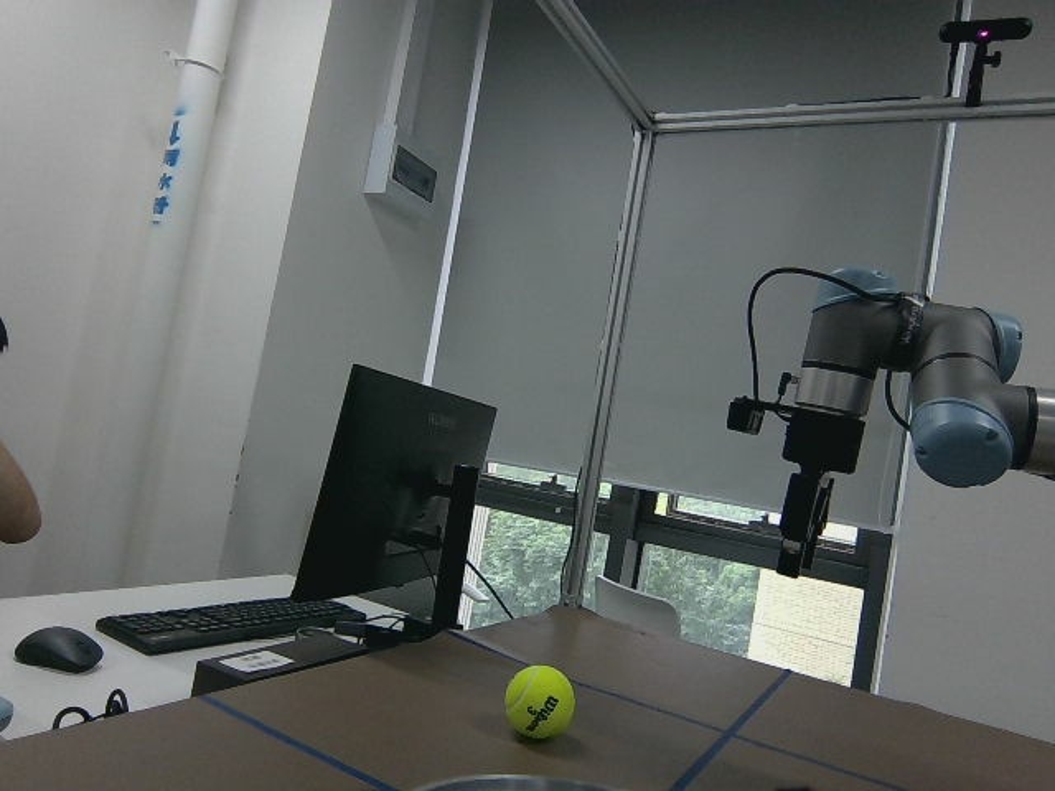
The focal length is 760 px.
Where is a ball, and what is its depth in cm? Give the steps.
Location: (539, 696)
Edge pixels: (505, 702), (574, 702)
Apparent size = 574 − 505 = 69 px
Real size ≈ 6.7 cm
Distance = focal length × real size ÷ apparent size = 760 × 6.7 ÷ 69 = 73.8 cm
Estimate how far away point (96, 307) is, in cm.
236.0
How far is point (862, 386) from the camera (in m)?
0.78
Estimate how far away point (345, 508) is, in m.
1.01
